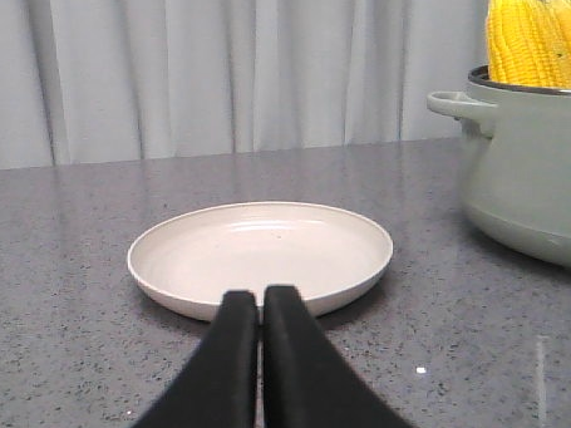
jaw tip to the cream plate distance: 382 millimeters
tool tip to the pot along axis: 283 millimeters
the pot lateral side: right
